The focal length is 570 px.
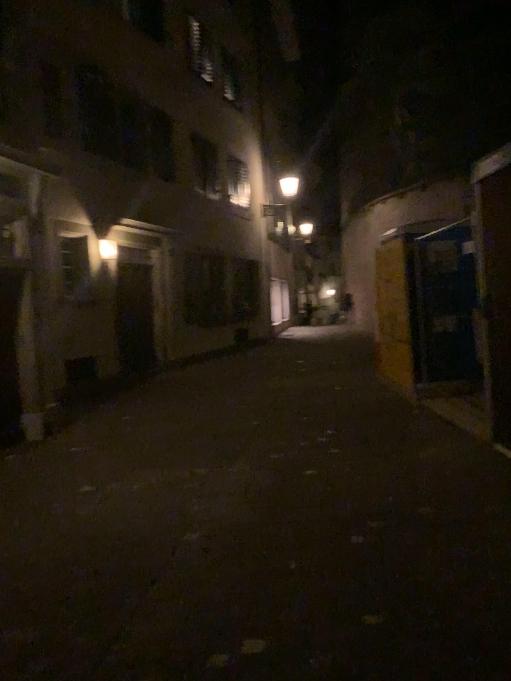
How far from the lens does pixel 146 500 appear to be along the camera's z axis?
4.35 m

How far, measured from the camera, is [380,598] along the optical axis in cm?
281

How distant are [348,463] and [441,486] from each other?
94cm

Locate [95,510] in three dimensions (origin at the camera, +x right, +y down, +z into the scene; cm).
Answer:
(-116, 130, 416)

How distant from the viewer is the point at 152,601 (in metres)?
2.95

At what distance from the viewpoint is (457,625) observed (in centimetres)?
254

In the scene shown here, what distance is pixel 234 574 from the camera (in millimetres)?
3156

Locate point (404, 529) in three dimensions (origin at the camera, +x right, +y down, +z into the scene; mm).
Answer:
(937, 1226, 3553)

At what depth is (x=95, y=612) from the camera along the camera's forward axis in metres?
2.88

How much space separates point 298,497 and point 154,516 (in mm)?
1055

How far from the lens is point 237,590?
9.80 feet

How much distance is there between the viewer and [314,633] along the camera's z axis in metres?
2.57

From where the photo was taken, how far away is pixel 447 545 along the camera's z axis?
10.8ft

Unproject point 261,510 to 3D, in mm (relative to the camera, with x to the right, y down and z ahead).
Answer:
(46, 1259, 4031)
